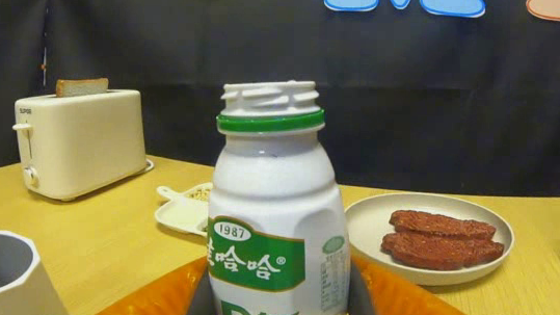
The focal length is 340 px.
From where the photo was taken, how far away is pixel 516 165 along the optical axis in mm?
621

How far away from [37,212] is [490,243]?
60.1 cm

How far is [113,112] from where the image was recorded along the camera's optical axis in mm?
562

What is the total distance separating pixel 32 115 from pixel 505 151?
2.965 ft

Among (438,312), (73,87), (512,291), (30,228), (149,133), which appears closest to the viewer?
(438,312)

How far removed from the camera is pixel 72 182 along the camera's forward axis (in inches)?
18.58

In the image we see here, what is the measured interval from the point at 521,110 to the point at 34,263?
0.80 m

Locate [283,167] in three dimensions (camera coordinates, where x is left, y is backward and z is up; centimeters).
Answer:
(-0.1, -10.7, -0.4)

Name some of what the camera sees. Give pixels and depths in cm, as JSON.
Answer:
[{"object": "bottle", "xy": [277, 250], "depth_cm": 10.5}]

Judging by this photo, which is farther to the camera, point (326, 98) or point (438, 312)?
point (326, 98)

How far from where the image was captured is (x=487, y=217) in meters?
0.36

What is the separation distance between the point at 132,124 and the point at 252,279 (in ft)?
1.92

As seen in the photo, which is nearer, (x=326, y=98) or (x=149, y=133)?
(x=326, y=98)

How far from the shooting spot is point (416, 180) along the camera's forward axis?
2.311 ft

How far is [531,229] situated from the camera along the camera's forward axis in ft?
1.17

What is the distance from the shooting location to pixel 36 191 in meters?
0.46

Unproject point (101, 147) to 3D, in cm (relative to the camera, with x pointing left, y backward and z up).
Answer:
(31.1, -53.7, 1.5)

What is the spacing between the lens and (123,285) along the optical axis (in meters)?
0.28
